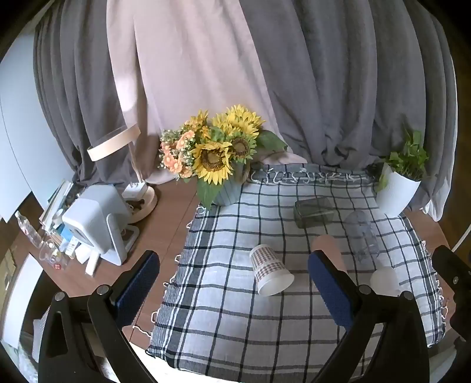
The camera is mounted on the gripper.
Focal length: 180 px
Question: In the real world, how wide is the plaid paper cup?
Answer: Roughly 2.4 in

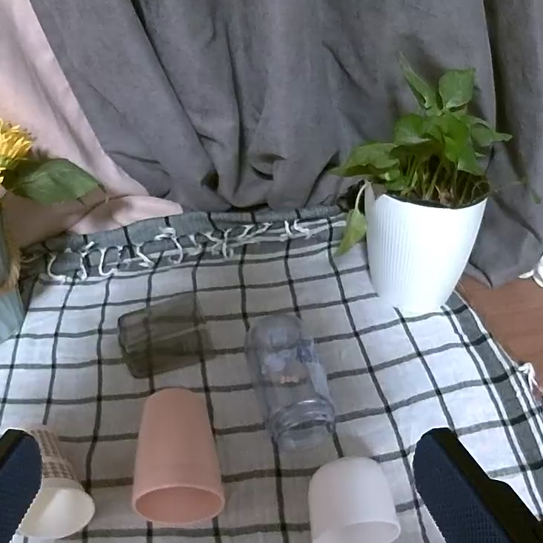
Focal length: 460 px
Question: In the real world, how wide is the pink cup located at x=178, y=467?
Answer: Roughly 2.7 in

